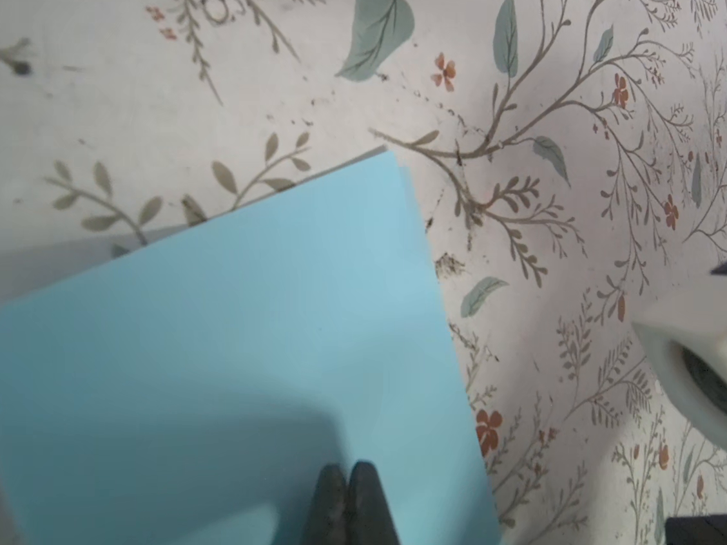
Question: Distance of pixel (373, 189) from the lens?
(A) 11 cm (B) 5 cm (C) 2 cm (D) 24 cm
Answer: A

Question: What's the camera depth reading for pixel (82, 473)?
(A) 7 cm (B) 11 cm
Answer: A

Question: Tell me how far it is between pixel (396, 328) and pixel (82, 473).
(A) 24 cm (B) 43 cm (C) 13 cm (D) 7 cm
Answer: D

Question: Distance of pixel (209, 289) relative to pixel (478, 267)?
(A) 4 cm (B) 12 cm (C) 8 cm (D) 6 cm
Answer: C

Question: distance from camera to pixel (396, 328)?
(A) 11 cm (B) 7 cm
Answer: A

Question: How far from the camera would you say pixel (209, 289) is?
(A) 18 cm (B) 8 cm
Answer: B

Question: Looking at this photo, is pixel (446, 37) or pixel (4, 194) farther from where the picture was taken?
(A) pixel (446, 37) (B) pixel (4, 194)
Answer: A

